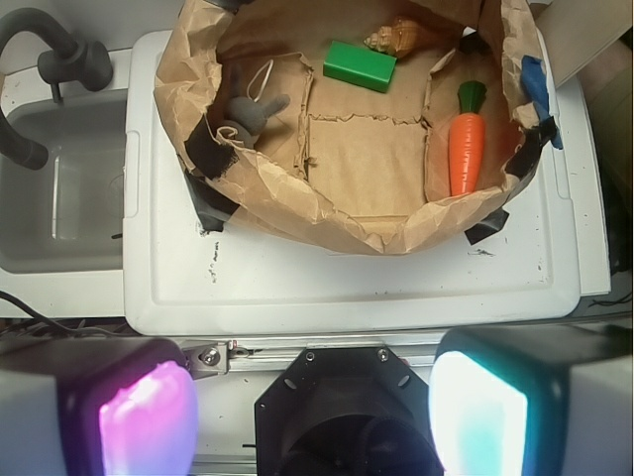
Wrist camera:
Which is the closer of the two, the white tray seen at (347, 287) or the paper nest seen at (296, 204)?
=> The paper nest is closer to the camera.
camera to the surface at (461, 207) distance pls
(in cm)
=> Around 17.8 centimetres.
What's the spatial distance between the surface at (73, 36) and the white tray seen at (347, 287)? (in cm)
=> Approximately 36.4 centimetres.
